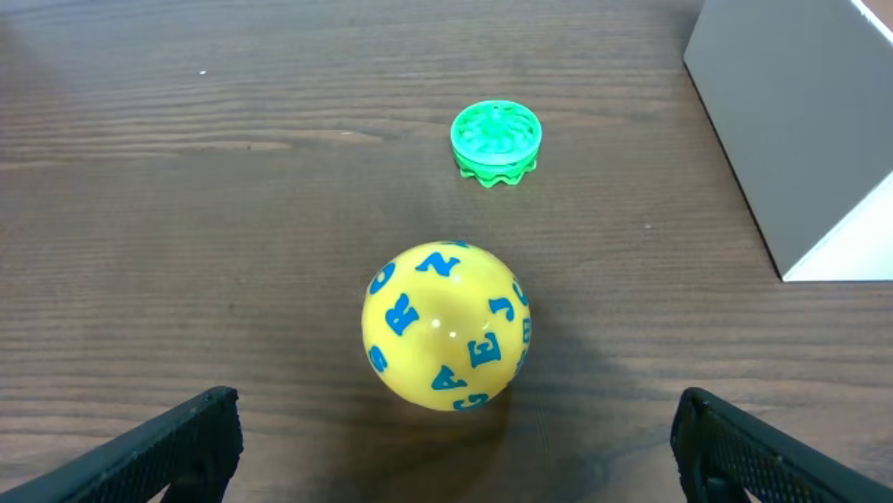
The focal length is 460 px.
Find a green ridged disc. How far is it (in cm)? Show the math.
Location: (494, 143)
Opposite edges: (452, 143), (540, 143)
Size in pixels = 540 − 452 = 88 px
Actual size ≈ 4.9 cm
Depth = focal length × actual size / size in pixels = 460 × 4.9 / 88 = 25.6 cm
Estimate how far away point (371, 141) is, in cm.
29.5
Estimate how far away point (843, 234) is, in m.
0.188
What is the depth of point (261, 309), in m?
0.229
